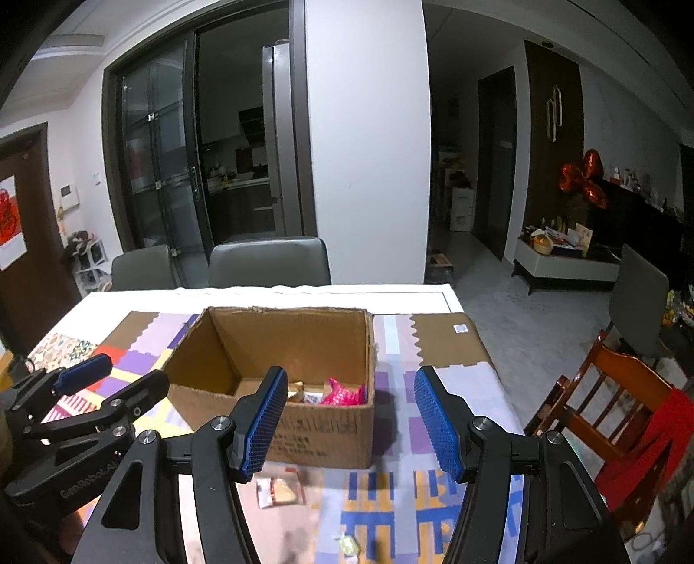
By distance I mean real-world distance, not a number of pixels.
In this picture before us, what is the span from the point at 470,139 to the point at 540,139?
4.780 feet

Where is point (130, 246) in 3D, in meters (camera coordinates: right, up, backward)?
(-1.697, 0.405, -1.510)

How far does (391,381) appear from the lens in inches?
16.30

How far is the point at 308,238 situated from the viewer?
726 mm

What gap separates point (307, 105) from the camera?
1033 mm

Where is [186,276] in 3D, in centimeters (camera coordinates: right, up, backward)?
(-122.9, 17.0, -172.5)

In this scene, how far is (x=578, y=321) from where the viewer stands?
1.574 meters

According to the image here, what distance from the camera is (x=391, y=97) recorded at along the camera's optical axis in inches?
39.19

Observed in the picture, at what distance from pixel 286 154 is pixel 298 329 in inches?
51.78

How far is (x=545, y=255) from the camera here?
1.701m

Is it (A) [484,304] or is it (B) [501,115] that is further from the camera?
(B) [501,115]

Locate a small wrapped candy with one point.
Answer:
(349,545)

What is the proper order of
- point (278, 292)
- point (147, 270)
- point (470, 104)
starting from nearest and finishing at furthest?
point (278, 292)
point (147, 270)
point (470, 104)

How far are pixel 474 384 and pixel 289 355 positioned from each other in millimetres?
297

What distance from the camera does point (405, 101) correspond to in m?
1.003

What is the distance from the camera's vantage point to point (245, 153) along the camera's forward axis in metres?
3.146

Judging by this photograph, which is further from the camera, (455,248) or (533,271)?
(455,248)

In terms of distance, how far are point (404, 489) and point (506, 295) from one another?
2.090 meters
